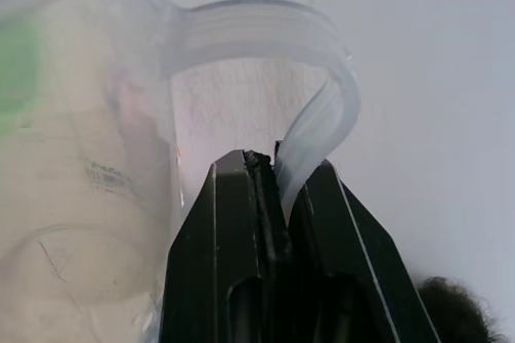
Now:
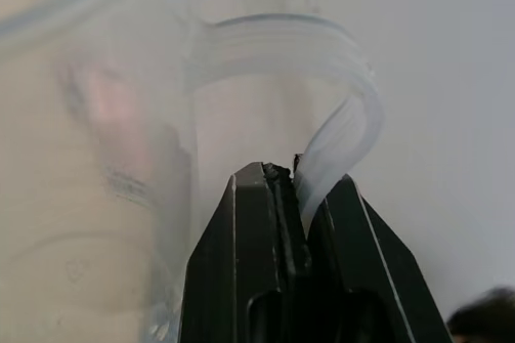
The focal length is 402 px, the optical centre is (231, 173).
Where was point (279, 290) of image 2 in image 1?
on the gripper
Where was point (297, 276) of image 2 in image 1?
on the gripper
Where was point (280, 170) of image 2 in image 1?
on the gripper
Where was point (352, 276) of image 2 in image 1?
on the gripper
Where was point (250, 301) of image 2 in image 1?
on the gripper
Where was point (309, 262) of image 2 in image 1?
on the gripper
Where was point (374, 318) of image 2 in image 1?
on the gripper
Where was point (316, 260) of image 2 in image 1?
on the gripper
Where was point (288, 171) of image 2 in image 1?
on the gripper
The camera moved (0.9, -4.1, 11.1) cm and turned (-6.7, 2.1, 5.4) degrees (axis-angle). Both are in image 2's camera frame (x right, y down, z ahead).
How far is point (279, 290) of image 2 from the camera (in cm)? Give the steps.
Match in image 1: it moves with the camera, so can't triangulate
Depth by eye ≈ 5.4 cm
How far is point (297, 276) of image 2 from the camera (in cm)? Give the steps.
Match in image 1: it moves with the camera, so can't triangulate
Depth by eye ≈ 5.7 cm
